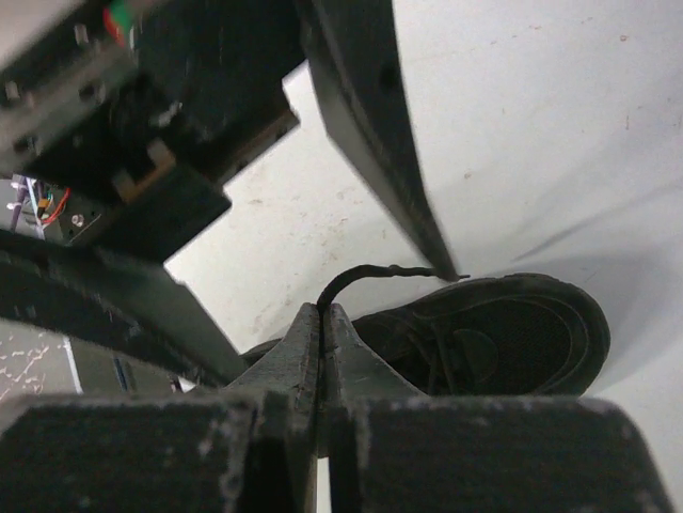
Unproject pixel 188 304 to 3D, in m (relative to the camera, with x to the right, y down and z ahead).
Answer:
(-0.058, 0.018, 0.171)

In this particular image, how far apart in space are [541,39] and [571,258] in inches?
6.45

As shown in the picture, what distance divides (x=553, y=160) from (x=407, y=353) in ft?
0.58

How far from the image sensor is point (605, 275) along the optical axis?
0.31 metres

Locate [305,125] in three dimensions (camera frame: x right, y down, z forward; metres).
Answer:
(-0.033, -0.119, 0.417)

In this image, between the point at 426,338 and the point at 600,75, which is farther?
the point at 600,75

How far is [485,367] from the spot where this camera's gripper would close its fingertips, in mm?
148

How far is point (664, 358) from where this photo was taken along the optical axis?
11.30 inches

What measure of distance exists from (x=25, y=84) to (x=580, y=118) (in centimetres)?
33.1

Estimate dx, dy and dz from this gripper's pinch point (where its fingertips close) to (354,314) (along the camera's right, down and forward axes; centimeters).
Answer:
(1.7, 2.9, 22.3)

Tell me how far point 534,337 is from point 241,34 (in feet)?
0.73

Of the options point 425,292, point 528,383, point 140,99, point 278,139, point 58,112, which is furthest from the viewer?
point 425,292

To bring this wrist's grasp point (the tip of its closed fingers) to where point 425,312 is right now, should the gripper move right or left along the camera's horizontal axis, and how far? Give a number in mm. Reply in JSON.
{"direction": "right", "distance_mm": 57}

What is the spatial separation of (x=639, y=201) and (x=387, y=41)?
261 mm

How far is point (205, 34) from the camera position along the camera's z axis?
0.351ft

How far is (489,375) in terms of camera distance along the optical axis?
260 millimetres

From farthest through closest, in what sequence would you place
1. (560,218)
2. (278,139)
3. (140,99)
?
(560,218) > (278,139) > (140,99)

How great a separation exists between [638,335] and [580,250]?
63 mm

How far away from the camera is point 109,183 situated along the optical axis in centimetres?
14.1

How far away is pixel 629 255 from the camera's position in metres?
0.30

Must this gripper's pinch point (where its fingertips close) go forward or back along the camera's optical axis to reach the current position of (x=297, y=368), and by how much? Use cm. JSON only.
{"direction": "back", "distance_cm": 5.8}

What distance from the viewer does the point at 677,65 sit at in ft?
1.00

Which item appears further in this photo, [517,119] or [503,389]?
[517,119]

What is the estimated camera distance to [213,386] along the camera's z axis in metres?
0.15

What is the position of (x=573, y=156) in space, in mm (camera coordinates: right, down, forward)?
(161, -69, 323)

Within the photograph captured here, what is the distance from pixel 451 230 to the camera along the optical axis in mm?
350

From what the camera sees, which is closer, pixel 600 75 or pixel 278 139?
pixel 278 139
